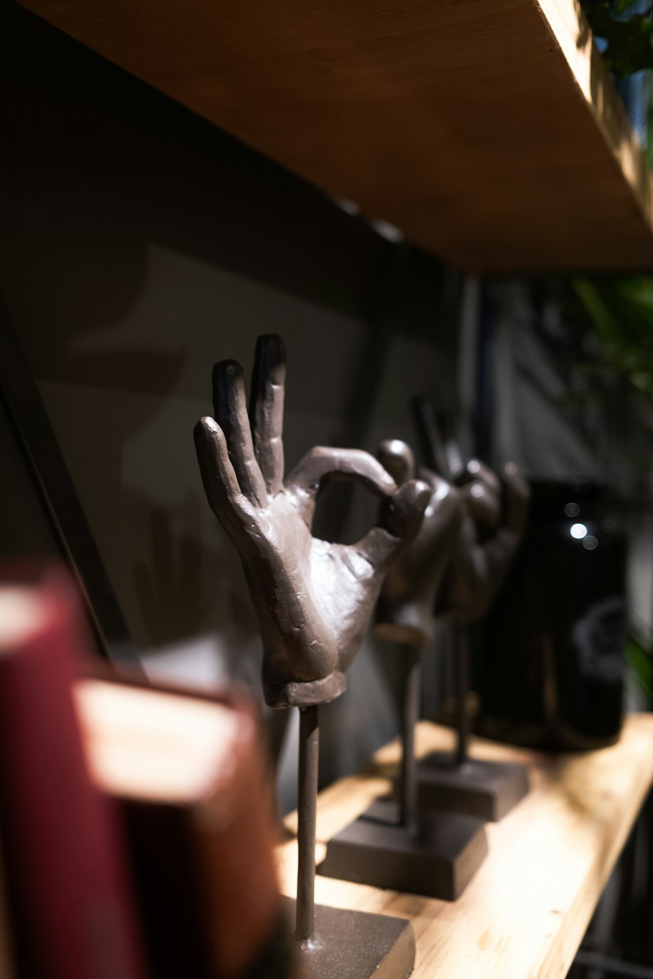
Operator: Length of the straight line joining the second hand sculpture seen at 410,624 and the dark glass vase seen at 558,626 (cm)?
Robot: It's about 25.6 cm.
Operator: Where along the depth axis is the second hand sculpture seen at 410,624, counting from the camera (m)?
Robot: Estimated at 0.770 m.
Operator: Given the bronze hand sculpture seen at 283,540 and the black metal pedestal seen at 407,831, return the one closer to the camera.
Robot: The bronze hand sculpture, it seems.
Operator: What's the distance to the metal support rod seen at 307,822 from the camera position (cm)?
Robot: I'd estimate 64.6 cm.
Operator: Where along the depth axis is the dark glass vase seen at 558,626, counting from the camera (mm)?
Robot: I'd say 995 mm.
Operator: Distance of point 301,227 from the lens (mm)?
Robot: 865 mm, roughly.
